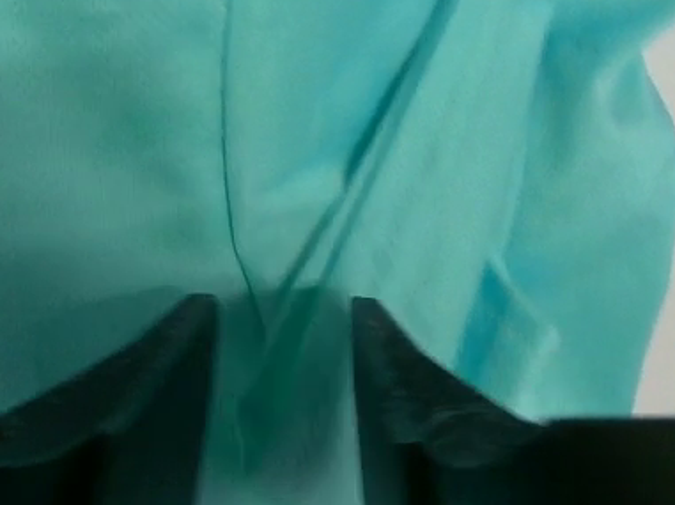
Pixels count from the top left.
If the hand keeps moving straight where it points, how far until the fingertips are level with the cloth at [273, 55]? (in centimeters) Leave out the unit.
4.4
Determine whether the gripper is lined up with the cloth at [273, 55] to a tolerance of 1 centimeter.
no
